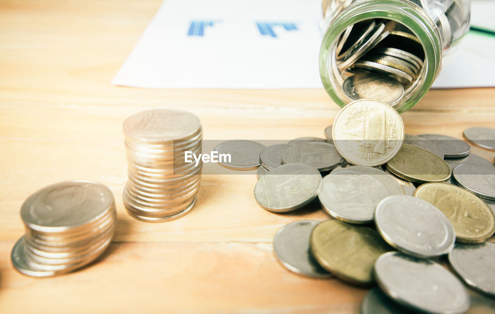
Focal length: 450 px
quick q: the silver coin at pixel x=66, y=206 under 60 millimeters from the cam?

no

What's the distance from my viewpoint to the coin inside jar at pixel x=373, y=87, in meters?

0.147 meters

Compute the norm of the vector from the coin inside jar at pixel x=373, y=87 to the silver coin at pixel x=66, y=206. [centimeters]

10.0 centimeters

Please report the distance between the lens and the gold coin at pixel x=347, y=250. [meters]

0.104 meters

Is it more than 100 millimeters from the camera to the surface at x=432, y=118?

yes

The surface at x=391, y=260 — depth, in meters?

0.100 meters

